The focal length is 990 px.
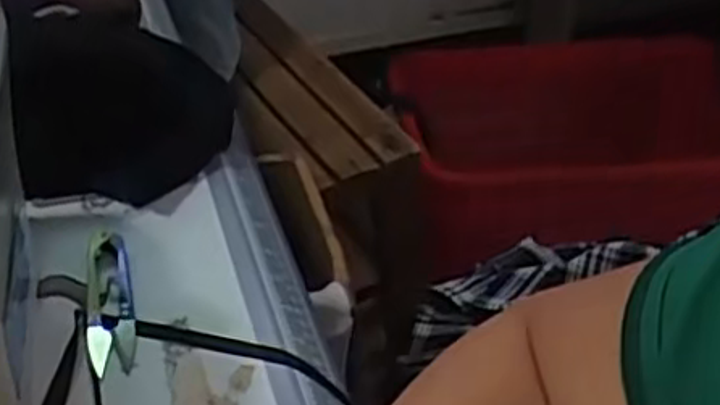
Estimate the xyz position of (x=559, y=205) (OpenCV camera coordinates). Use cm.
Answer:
(26.7, 0.5, 134.4)

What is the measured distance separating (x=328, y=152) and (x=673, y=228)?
55.3 centimetres

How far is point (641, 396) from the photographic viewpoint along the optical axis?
12.88 inches

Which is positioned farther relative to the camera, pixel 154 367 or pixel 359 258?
pixel 359 258

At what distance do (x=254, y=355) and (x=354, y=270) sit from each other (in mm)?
849

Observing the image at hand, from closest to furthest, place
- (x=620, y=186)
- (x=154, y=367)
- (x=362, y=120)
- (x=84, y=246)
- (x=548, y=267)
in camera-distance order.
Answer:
(x=154, y=367) < (x=84, y=246) < (x=548, y=267) < (x=362, y=120) < (x=620, y=186)

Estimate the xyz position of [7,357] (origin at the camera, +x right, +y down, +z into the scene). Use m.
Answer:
(-0.148, 0.065, 0.404)

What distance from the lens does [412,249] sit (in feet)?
4.337

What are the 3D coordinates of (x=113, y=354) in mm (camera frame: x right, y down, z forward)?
(-118, 73, 466)

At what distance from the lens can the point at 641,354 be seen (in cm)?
32.7

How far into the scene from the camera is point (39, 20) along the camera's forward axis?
0.606 m

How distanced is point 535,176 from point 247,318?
856 millimetres

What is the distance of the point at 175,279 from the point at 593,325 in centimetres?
23.3

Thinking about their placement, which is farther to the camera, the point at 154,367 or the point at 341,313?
the point at 341,313

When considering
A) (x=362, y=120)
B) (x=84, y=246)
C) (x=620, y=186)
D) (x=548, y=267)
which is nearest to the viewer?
(x=84, y=246)

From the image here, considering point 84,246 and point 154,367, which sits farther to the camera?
point 84,246

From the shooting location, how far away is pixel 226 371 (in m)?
0.458

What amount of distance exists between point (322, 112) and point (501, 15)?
0.689 m

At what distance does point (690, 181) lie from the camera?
4.708 feet

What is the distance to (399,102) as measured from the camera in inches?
59.42

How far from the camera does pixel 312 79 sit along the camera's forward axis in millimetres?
1358

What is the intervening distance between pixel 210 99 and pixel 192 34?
0.697 meters

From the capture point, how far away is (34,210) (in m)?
0.557
